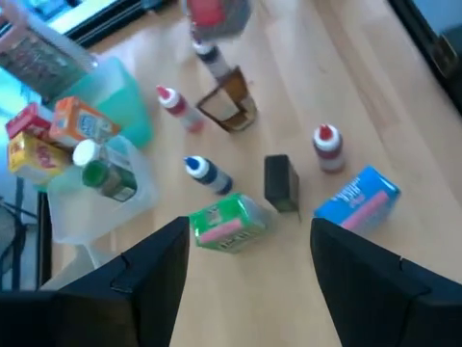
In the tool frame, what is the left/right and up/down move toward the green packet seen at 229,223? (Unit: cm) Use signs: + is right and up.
[-0.1, -11.1]
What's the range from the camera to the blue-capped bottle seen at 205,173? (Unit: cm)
42.4
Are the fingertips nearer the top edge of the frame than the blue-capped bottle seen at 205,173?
no
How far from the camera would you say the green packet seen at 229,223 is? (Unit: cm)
34.6
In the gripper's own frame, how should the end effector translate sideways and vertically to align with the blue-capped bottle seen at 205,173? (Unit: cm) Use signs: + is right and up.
[-3.1, -8.5]
